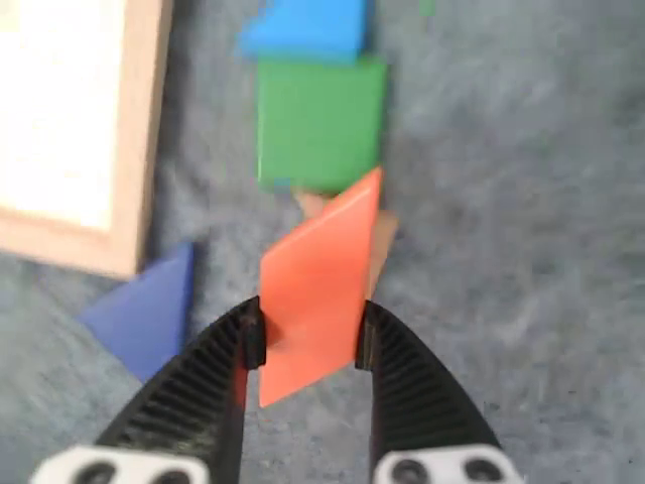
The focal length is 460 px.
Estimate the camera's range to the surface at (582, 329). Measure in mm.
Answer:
168 millimetres
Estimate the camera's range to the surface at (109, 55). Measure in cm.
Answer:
13 centimetres
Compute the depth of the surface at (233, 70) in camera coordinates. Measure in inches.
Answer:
5 inches
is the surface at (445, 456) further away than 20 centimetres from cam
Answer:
No
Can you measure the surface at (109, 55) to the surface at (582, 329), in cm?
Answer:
18 centimetres
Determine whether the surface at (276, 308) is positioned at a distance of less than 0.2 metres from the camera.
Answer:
Yes
